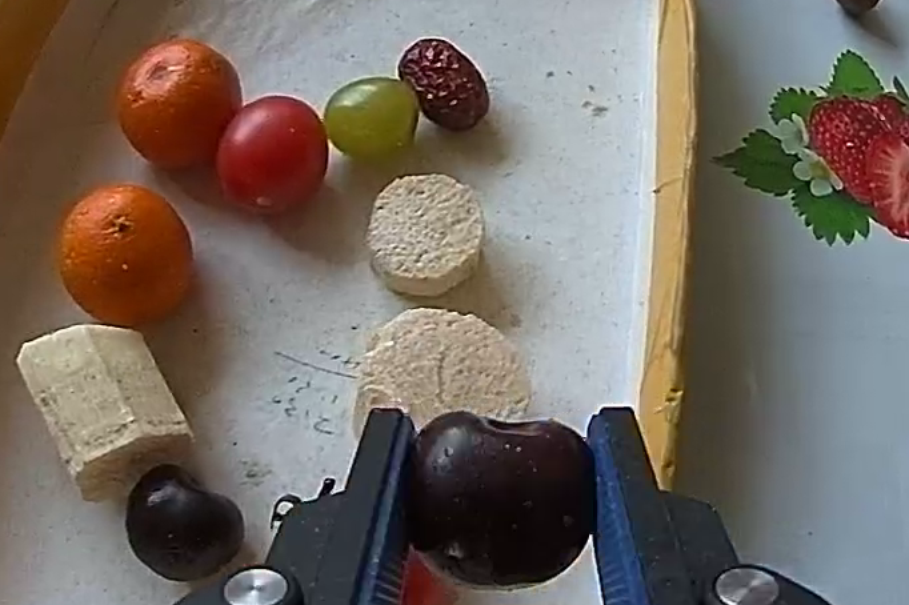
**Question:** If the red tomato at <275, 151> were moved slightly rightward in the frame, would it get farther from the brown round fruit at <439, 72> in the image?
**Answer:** no

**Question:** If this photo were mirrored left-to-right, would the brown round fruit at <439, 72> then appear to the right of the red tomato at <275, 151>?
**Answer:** no

